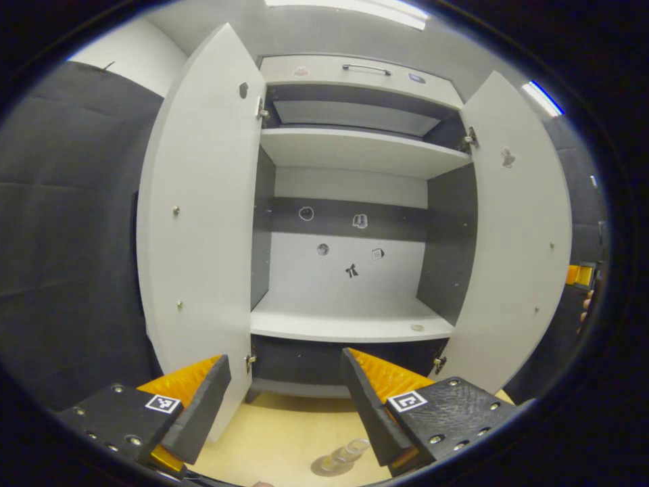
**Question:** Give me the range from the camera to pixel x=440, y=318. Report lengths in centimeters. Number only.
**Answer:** 50.4

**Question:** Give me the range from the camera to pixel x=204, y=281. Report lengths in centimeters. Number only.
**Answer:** 22.2

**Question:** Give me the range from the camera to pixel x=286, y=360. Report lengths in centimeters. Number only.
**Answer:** 53.8

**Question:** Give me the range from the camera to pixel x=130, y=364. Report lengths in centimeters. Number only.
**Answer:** 51.7

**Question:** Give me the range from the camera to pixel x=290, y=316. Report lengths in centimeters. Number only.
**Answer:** 49.2

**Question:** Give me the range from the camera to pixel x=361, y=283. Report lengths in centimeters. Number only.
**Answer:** 69.3

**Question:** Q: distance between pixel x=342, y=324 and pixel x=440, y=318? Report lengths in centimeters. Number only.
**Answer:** 28.4

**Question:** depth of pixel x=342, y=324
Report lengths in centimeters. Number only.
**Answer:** 47.1

